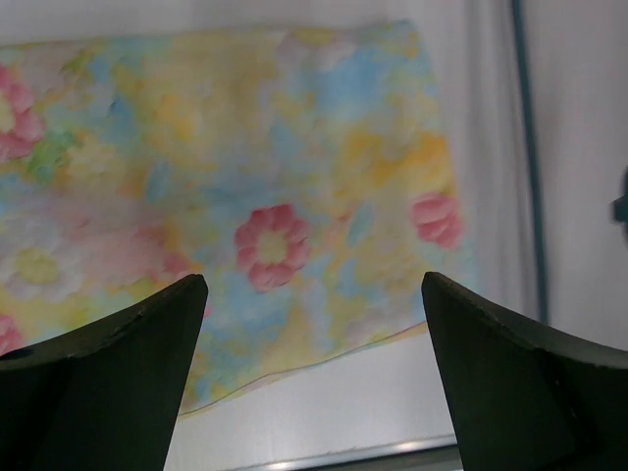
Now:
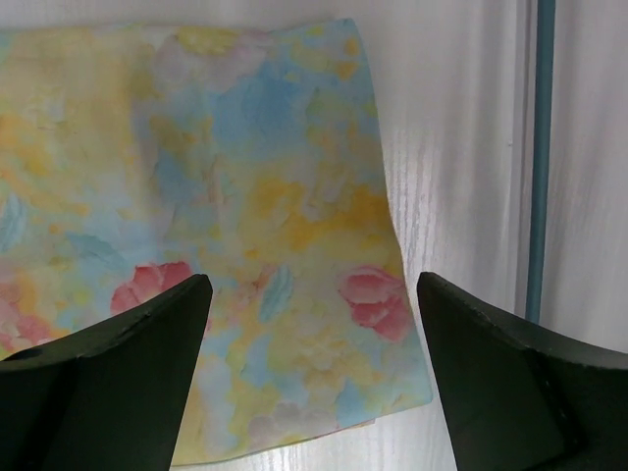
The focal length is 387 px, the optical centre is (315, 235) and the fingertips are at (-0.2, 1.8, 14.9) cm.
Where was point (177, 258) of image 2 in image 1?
[283, 201]
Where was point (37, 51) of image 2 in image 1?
[190, 48]
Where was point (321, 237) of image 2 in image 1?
[396, 174]
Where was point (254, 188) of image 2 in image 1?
[345, 142]
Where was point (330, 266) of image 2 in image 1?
[401, 197]
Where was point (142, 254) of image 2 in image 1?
[257, 200]
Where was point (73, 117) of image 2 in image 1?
[214, 94]
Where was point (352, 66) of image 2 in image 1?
[415, 49]
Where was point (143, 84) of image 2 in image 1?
[267, 68]
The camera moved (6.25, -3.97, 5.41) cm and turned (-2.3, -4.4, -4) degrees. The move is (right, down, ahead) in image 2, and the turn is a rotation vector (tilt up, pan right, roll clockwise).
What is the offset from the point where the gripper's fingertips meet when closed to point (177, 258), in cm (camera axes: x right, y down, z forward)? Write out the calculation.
Same point in image 1: (283, 201)
Lens distortion: small
Corrected for the turn = (283, 201) rotated by (2.3, 4.4, 4) degrees = (316, 184)
Disparity in x = 316 - 177 = 139 px
Pixels from centre = 316 - 315 = 1 px
Depth = (focal length * move right - pixels from centre * move ahead) / disparity = (387 * 6.25 - 1 * 5.41) / 139 = (2418.75 - 5.41) / 139 = 2413.34 / 139 = 17.4 cm
Right of the camera = (x - centre x) * depth / focal length = (177 - 315) * 17.4 / 387 = -6.2 cm
Down from the camera = (y - centre y) * depth / focal length = (258 - 235) * 17.4 / 387 = 1.0 cm
From the fingertips = (right, down, depth) - fingertips = (-6.2, 1.0, 17.4) - (-0.2, 1.8, 14.9) = (-6.0, -0.8, 2.5) cm
Between the fingers? no
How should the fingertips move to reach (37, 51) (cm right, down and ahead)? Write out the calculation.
Same point in image 1: (190, 48)
Lens distortion: small
Corrected for the turn = (190, 48) rotated by (2.3, 4.4, 4) degrees = (234, 25)
Disparity in x = 234 - 37 = 197 px
Pixels from centre = 234 - 315 = -81 px
Depth = (focal length * move right - pixels from centre * move ahead) / disparity = (387 * 6.25 - (-81) * 5.41) / 197 = (2418.75 - (-438.21)) / 197 = 2856.96 / 197 = 14.5 cm
Right of the camera = (x - centre x) * depth / focal length = (37 - 315) * 14.5 / 387 = -10.4 cm
Down from the camera = (y - centre y) * depth / focal length = (51 - 235) * 14.5 / 387 = -6.9 cm
From the fingertips = (right, down, depth) - fingertips = (-10.4, -6.9, 14.5) - (-0.2, 1.8, 14.9) = (-10.2, -8.7, -0.4) cm
Between the fingers? no
